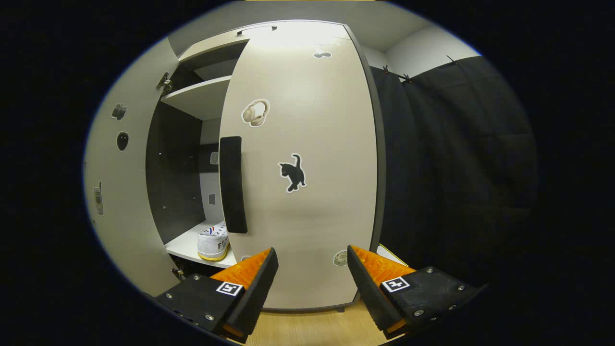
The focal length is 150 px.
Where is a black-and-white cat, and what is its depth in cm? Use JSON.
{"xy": [291, 171], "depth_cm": 22.0}
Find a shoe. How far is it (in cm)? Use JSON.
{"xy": [212, 245], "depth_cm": 23.3}
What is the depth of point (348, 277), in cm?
24.7
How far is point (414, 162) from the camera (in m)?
0.81
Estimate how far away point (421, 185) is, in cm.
79.1
